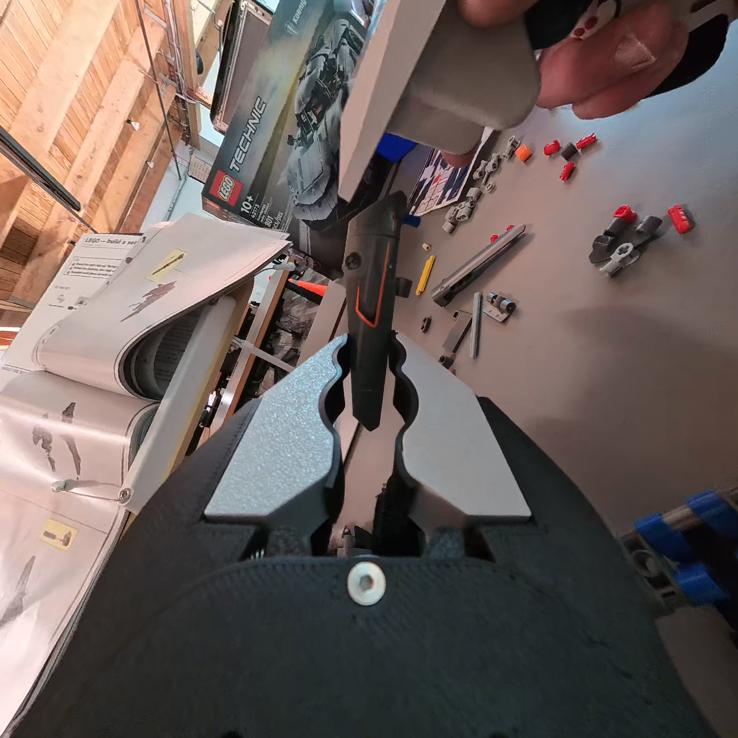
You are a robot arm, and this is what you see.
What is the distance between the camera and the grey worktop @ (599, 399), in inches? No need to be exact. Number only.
6
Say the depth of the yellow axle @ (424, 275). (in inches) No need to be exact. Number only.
13
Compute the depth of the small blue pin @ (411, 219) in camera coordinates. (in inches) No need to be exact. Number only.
5
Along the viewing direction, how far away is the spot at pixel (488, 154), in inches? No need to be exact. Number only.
12
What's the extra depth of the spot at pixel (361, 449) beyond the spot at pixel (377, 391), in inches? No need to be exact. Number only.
7
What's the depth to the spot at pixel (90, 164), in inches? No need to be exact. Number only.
173
